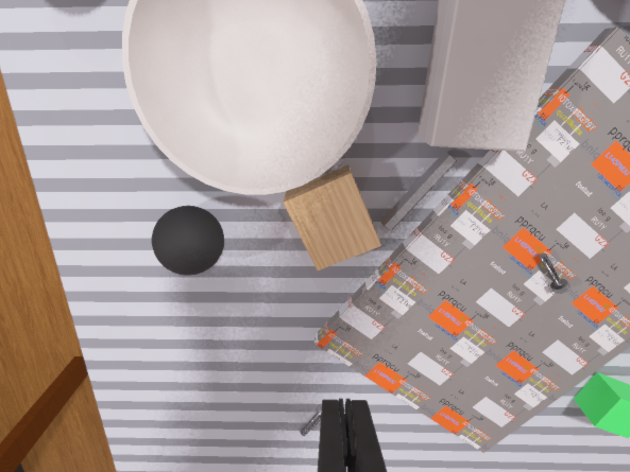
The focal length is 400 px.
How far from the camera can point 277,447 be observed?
12.56 inches

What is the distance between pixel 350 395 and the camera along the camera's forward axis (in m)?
0.297

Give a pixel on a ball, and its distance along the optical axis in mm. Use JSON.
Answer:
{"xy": [187, 240], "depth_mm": 210}

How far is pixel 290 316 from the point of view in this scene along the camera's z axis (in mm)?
272

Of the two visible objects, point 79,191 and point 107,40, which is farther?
point 79,191

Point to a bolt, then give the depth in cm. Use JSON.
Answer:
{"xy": [557, 282], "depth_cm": 24.0}

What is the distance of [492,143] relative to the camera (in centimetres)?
19.4

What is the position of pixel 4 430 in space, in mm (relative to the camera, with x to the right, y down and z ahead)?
(-1265, 793, 1612)

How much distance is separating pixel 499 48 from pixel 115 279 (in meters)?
0.253

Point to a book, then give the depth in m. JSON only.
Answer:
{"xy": [488, 279], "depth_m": 0.247}

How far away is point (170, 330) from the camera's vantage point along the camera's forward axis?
0.278 metres

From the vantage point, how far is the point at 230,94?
8.43 inches

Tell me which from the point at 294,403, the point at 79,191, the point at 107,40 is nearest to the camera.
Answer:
the point at 107,40

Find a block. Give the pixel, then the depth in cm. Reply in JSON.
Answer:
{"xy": [331, 219], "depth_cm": 22.3}

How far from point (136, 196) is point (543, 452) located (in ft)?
1.156

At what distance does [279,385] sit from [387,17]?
0.804 ft

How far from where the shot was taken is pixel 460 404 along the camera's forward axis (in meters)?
0.286

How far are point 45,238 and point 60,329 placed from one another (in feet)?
1.166

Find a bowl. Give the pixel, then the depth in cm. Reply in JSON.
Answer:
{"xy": [250, 80], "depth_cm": 21.1}

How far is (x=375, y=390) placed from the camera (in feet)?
0.968

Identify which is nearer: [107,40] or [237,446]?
[107,40]

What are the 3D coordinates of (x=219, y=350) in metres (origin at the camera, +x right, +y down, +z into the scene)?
(-0.068, 0.081, 0.283)
